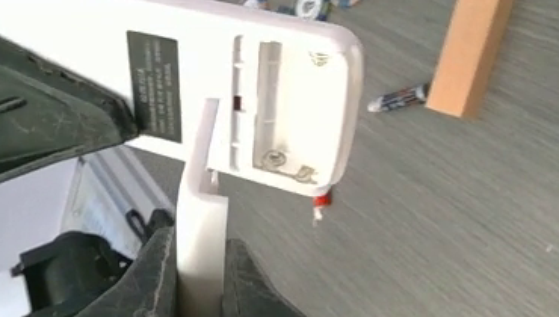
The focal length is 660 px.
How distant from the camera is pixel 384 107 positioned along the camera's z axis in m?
0.41

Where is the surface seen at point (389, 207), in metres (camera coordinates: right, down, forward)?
(0.066, 0.030, 0.410)

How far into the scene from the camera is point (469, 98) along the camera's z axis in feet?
1.18

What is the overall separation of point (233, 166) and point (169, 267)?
0.09 metres

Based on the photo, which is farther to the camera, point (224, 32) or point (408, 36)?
point (408, 36)

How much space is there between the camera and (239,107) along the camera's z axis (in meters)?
0.19

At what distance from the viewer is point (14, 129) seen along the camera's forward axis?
0.702ft

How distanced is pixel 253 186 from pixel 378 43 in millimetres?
159

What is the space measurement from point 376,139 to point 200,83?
24.4 centimetres

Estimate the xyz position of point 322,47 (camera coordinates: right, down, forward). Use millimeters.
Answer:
(11, -29, 176)

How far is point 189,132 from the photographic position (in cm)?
20.2

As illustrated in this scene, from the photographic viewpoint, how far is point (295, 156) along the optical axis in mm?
198

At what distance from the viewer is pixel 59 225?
2.741 feet

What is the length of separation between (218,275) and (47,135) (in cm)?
12.1

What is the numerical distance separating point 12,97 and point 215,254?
12.5cm

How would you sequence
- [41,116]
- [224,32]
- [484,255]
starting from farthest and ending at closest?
1. [484,255]
2. [41,116]
3. [224,32]

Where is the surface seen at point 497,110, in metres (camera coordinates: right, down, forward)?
(0.113, -0.025, 0.357)

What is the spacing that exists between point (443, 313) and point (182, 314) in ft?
0.94

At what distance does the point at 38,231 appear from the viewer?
0.82 metres

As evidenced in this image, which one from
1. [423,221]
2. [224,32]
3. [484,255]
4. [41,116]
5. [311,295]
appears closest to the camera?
[224,32]

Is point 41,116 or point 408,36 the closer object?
point 41,116

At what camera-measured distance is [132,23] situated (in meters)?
0.19

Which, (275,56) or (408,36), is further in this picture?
(408,36)
